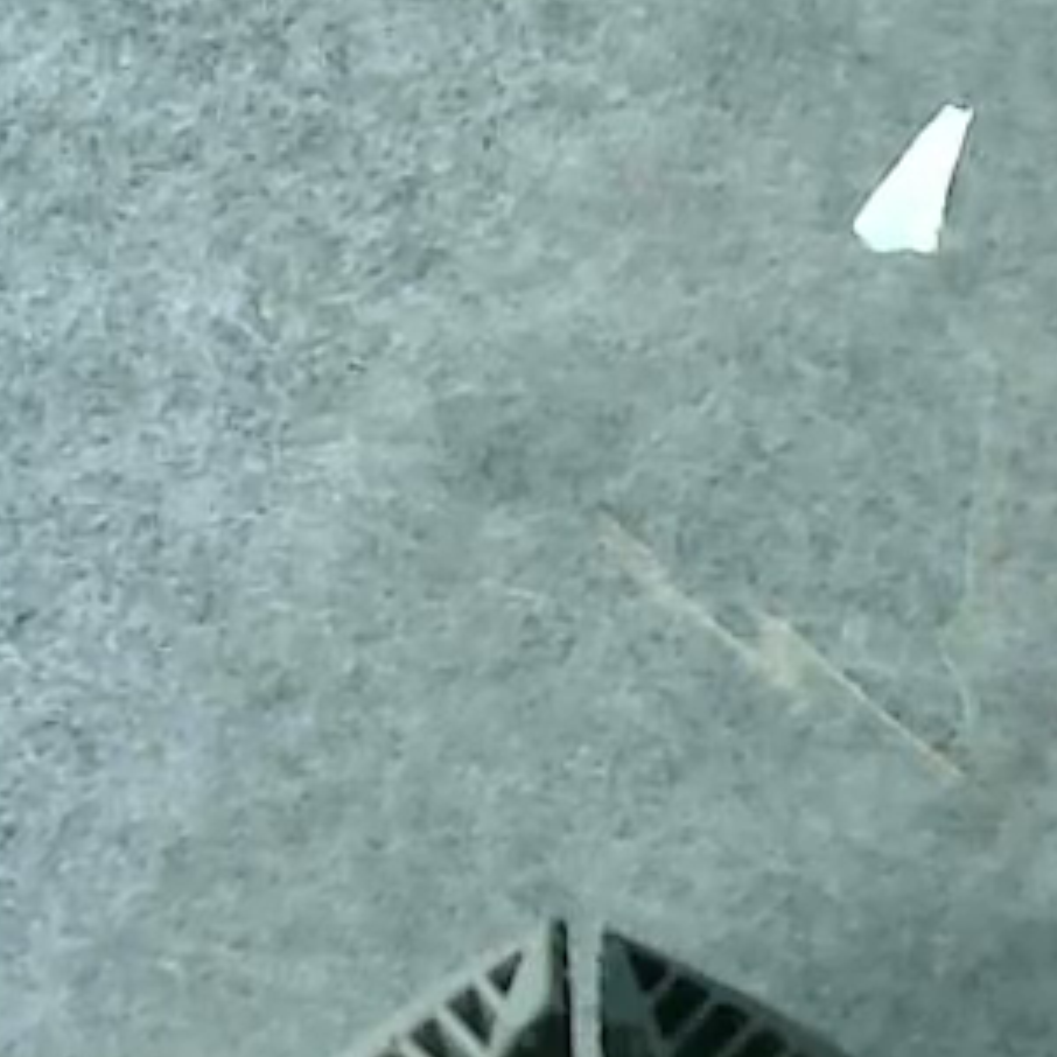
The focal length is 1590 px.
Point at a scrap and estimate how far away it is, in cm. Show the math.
Position in the image: (915, 176)
Edge pixels: (891, 253), (925, 124)
Size in pixels = sqrt((925 - 891)^2 + (253 - 124)^2) = 133 px
True size ≈ 1.3 cm
Distance = focal length * true size / size in pixels = 1590 * 1.3 / 133 = 15.5 cm
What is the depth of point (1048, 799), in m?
0.143
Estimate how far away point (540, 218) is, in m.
0.155
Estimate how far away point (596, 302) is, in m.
0.153
